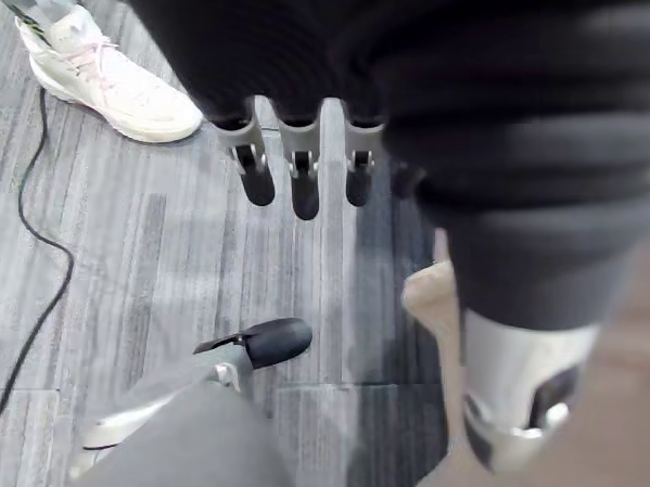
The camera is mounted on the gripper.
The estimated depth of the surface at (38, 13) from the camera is 546 mm.
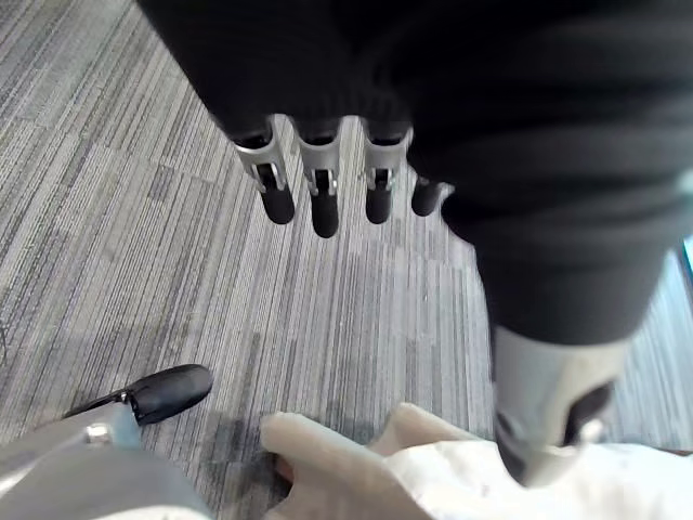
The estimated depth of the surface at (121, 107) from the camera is 590 mm.
